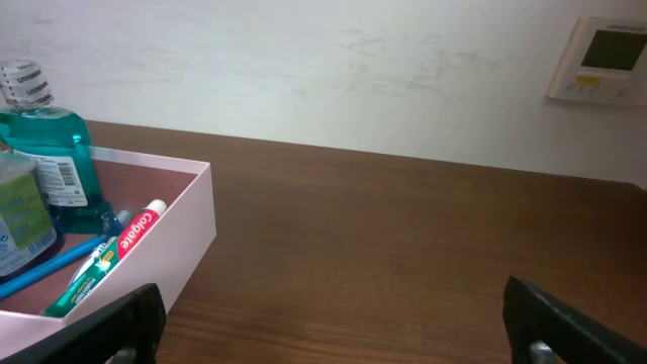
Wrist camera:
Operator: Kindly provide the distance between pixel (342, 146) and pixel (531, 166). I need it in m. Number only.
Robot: 0.355
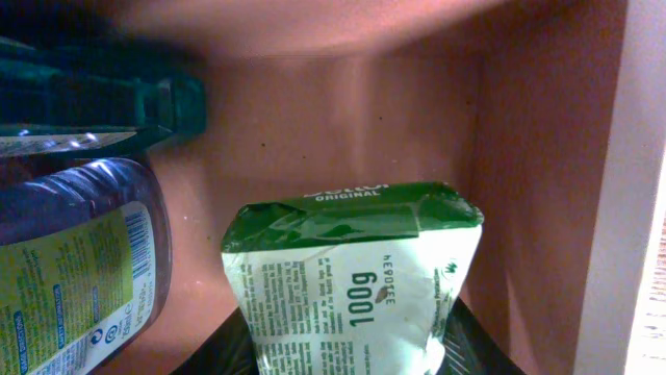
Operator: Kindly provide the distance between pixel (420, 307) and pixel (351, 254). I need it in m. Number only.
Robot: 0.018
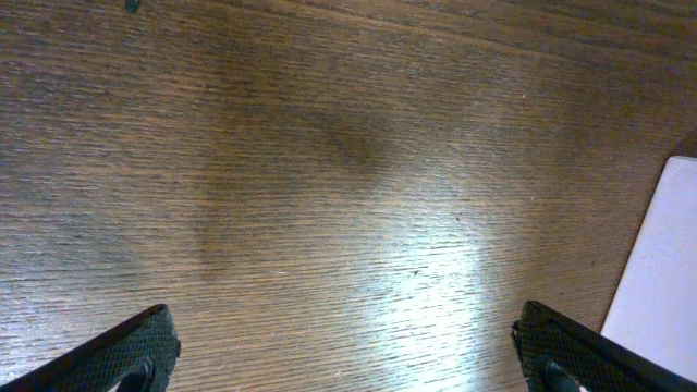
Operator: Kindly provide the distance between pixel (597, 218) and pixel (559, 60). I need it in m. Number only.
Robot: 0.074
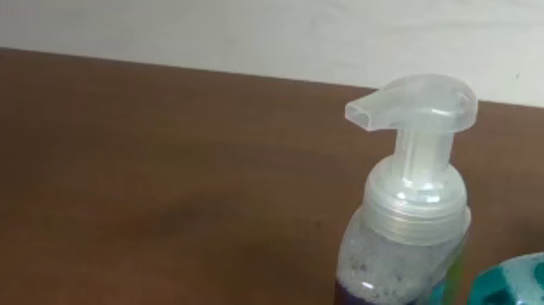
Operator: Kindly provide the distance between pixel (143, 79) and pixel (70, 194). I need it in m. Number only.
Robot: 0.209
